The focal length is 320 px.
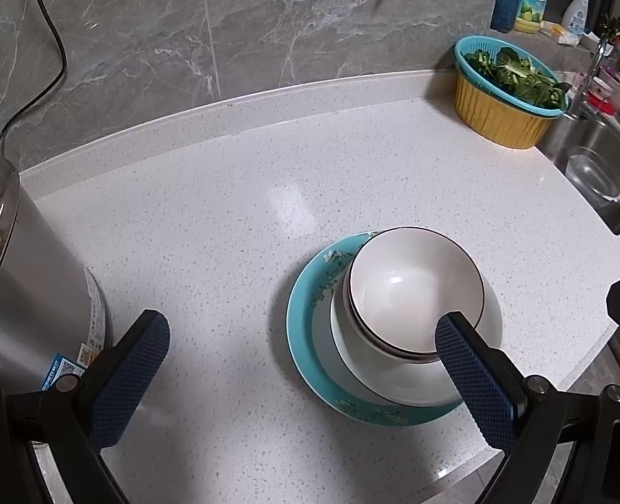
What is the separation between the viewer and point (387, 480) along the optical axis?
243mm

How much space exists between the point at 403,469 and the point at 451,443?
5.6 centimetres

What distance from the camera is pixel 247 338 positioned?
0.335 m

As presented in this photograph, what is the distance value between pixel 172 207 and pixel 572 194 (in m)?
0.720

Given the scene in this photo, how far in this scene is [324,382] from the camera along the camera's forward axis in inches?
11.24

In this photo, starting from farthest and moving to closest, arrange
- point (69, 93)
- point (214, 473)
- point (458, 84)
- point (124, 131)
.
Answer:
point (458, 84) > point (124, 131) > point (69, 93) > point (214, 473)

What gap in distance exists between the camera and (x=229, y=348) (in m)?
0.327

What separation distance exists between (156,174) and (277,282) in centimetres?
30.2

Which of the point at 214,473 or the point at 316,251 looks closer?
the point at 214,473

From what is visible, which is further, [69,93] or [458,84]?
[458,84]

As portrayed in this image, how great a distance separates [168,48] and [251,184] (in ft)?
0.870

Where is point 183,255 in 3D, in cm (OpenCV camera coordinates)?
(-16.2, 0.7, 39.7)

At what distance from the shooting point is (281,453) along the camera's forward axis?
0.262 m

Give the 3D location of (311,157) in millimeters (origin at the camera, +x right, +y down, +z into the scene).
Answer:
(3, -154, 516)

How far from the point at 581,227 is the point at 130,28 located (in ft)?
2.664

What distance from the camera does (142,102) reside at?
45.6 cm

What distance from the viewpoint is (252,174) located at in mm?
490

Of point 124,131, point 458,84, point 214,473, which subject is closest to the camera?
point 214,473

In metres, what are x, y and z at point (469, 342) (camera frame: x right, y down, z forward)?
(0.052, 0.030, 0.095)

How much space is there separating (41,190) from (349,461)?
66.2 centimetres

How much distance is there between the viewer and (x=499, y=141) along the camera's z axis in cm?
56.7

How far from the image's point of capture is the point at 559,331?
0.320 m

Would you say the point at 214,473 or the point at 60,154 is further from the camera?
the point at 60,154
